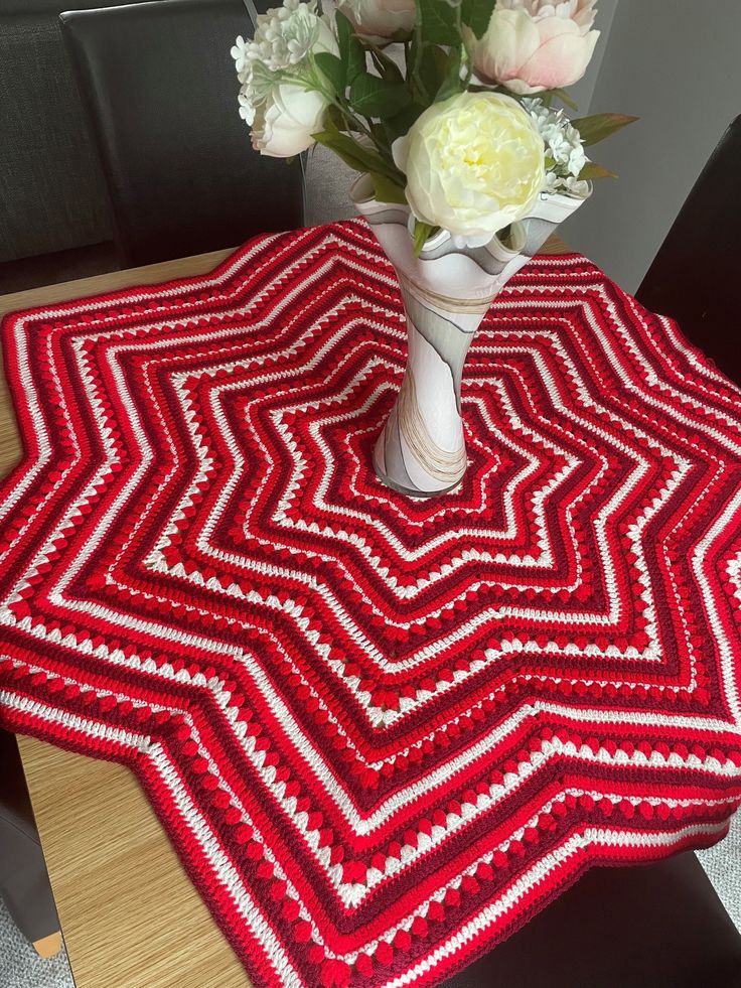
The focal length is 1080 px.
Input: Compared to the white peony located at column 472, row 165, how much farther from the lens is the marble patterned vase located at column 441, row 332? In centimetres, please. Just the number.
Output: 21.6
Input: At what distance from the camera does the vase base located at column 411, row 489 appear? In centimetres, please. Just the number.
Output: 111.3
Input: Could you estimate how far the spot at column 235, row 773 is from the camera? In centimetres, please. Just the number.
Output: 89.7
Input: How far off is the spot at column 594, row 422 from whoever took this picture? In centimetres, please. Just the number.
Output: 124.2
Input: Of the spot at column 99, row 448 and the spot at column 249, row 816, which has the smaller depth?
Output: spot at column 249, row 816
